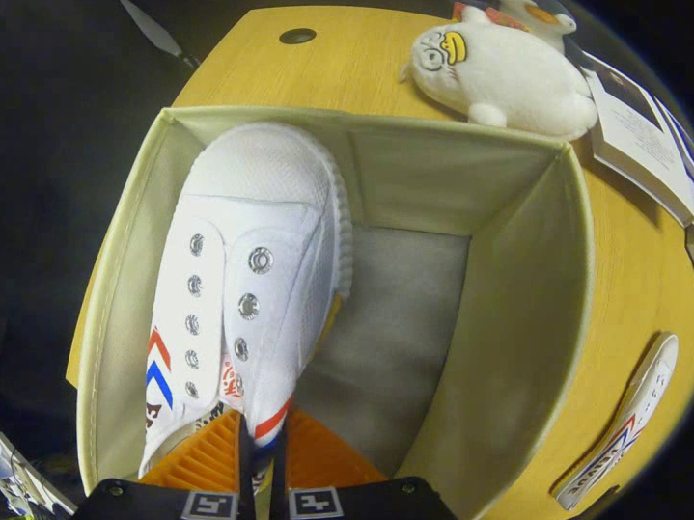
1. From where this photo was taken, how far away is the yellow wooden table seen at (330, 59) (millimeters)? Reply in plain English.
Maybe 340 millimeters.
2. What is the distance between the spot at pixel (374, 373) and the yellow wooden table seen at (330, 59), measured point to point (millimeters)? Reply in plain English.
~421 millimeters
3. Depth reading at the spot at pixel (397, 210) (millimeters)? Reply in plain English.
It's about 223 millimeters away.
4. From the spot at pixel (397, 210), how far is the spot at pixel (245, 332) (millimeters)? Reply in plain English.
Somewhere around 154 millimeters.
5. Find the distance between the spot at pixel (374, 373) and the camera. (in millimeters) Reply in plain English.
Estimated at 249 millimeters.
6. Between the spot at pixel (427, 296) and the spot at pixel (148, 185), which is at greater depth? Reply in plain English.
Farther: the spot at pixel (427, 296)
